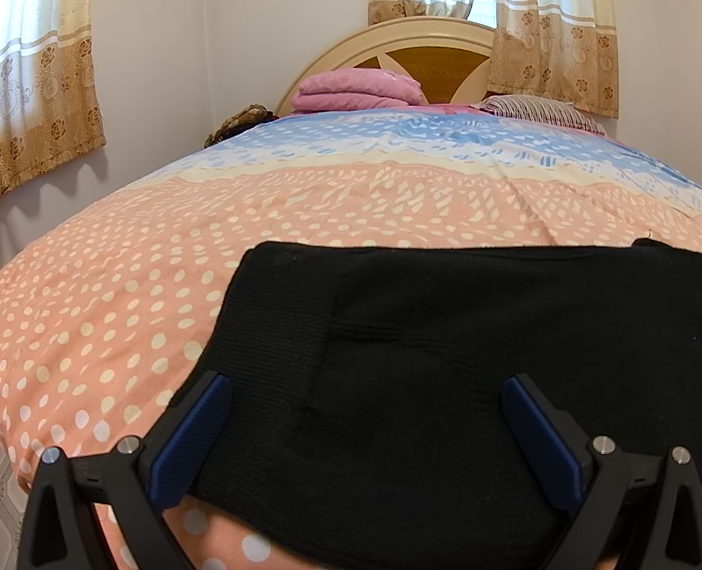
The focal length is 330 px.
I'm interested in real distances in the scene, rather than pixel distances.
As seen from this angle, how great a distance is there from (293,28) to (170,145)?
3.385 feet

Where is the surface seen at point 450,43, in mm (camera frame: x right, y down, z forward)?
(532, -1338, 1367)

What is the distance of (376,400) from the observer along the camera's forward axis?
10.4 cm

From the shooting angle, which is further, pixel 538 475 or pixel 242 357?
pixel 242 357

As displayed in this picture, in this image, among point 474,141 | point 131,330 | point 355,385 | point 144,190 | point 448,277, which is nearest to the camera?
point 355,385

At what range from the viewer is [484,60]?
1.376m

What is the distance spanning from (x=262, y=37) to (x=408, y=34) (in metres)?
0.915

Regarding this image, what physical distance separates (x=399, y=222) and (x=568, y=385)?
18.6 cm

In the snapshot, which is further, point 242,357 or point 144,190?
point 144,190

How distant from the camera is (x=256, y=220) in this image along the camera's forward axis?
0.273 metres

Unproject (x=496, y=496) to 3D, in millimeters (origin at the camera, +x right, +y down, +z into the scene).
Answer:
(41, 61, 72)

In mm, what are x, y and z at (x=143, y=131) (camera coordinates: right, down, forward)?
(-1129, -818, 1347)

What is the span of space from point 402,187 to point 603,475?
310mm

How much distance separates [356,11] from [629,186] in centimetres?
184.0

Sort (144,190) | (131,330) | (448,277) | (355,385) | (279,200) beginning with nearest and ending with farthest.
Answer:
(355,385) < (448,277) < (131,330) < (279,200) < (144,190)

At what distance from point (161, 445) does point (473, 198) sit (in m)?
0.309

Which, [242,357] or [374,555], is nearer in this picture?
[374,555]

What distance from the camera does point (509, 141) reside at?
0.595 meters

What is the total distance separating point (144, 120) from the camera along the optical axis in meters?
1.322

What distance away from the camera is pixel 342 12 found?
1.418 m

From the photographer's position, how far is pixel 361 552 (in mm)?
64

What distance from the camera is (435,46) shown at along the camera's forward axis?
1.402 m

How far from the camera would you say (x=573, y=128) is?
3.873ft
